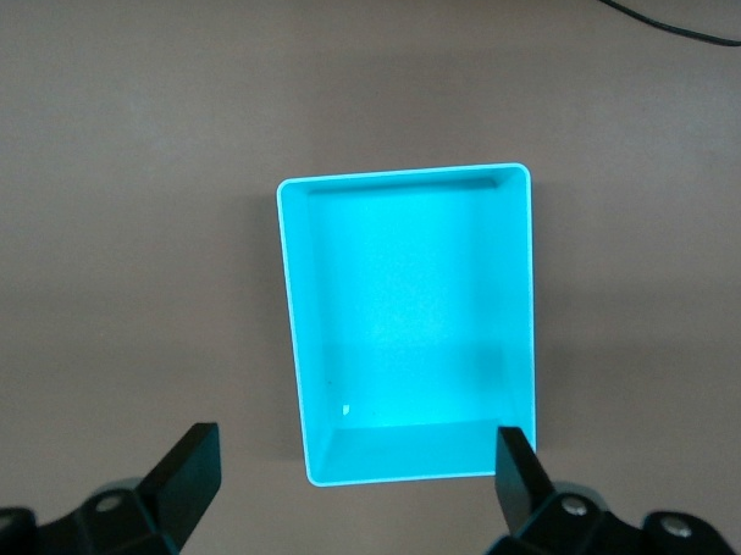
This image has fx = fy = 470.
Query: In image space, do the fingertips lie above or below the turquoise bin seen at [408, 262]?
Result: below
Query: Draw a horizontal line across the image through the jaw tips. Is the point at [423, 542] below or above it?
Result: below
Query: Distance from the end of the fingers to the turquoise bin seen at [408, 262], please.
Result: 40.0 cm
